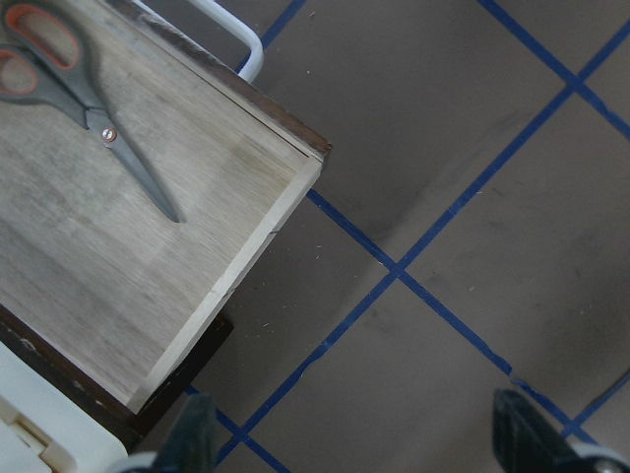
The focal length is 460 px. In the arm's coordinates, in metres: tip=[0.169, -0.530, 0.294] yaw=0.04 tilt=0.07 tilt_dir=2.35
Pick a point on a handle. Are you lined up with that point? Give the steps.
Handle: pixel (40, 27)
Where the gripper would land: (346, 279)
Error right in the image ≈ -0.223 m
Error up in the image ≈ 0.210 m
Image right, in the arm's axes = (cos(yaw), sin(yaw)) = (cos(0.04), sin(0.04)) = (0.999, 0.040)
Image up, in the arm's axes = (-sin(yaw), cos(yaw)) = (-0.040, 0.999)
Move = error right × image right + error up × image up = -0.223 × (0.999, 0.040) + 0.210 × (-0.040, 0.999) = (-0.231, 0.201) m
Goal = tip + move = (0.169, -0.530) + (-0.231, 0.201) = (-0.062, -0.329) m
Length of the move = √((-0.231)² + 0.201²) = 0.306 m
Lined up (within 0.02 m)? 0.306 ≥ 0.02, so no
